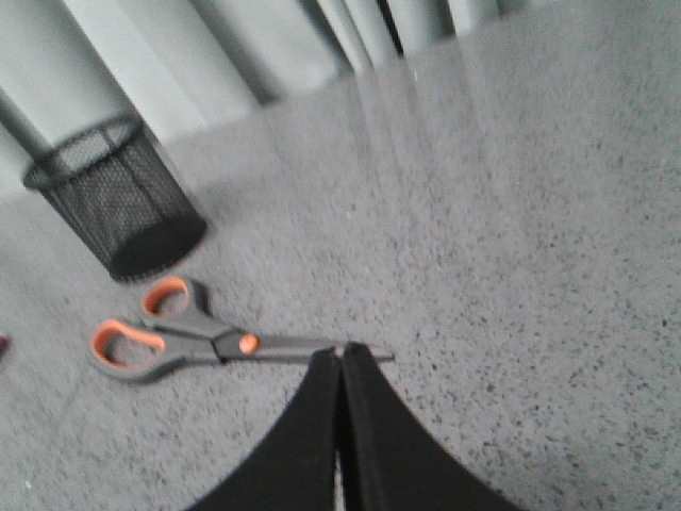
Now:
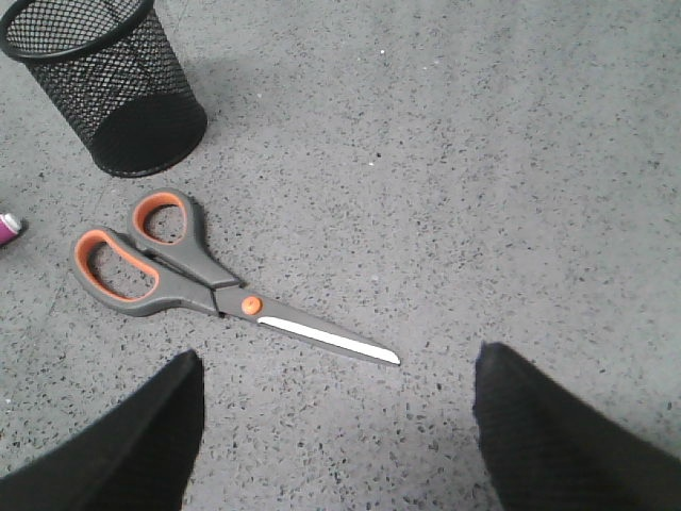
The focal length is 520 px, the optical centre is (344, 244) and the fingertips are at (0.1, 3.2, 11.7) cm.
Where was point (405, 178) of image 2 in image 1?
[379, 216]
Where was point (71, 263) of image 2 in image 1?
[88, 355]
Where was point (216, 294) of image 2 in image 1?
[217, 343]
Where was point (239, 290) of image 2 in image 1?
[238, 334]
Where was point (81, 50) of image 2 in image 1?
[82, 170]
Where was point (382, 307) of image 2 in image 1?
[371, 316]
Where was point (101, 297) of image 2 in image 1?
[113, 373]
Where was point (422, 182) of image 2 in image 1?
[395, 215]
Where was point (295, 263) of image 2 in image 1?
[288, 304]
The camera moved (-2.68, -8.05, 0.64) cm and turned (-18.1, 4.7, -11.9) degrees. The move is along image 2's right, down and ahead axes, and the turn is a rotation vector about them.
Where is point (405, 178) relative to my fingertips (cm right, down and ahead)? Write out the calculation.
In image 1: (379, 216)
Lens distortion: small
With the camera's turn undone = (379, 216) rotated by (18.1, -4.7, 11.9) degrees = (360, 48)
Parallax in y = 48 − 178 = -130 px
Pixels from centre = 48 − 244 = -196 px
Depth = (focal length × move down − pixels from centre × move ahead) / parallax = (520 × (-8.05) − (-196) × 0.64) / (-130) = (-4186 − (-125.44)) / (-130) = -4060.56 / (-130) = 31.2 cm
Right of the camera = (x − centre x) × depth / focal length = (405 − 344) × 31.2 / 520 = 3.7 cm
Down from the camera = (y − centre y) × depth / focal length = (178 − 244) × 31.2 / 520 = -4.0 cm
Offset = (right, down, depth) − fingertips = (3.7, -4.0, 31.2) − (0.1, 3.2, 11.7) = (3.6, -7.2, 19.5) cm
If I closed now, would that point be between the fingertips? no
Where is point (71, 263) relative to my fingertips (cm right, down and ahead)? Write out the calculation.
In image 1: (88, 355)
Lens distortion: small
With the camera's turn undone = (88, 355) rotated by (18.1, -4.7, 11.9) degrees = (32, 129)
Parallax in y = 129 − 263 = -134 px
Pixels from centre = 129 − 244 = -115 px
Depth = (focal length × move down − pixels from centre × move ahead) / parallax = (520 × (-8.05) − (-115) × 0.64) / (-134) = (-4186 − (-73.6)) / (-134) = -4112.4 / (-134) = 30.7 cm
Right of the camera ≈ -15.9 cm
Down from the camera ≈ 1.1 cm
Offset = (right, down, depth) − fingertips = (-15.9, 1.1, 30.7) − (0.1, 3.2, 11.7) = (-16.0, -2.1, 19.0) cm
If I closed now, would that point be between the fingertips? no
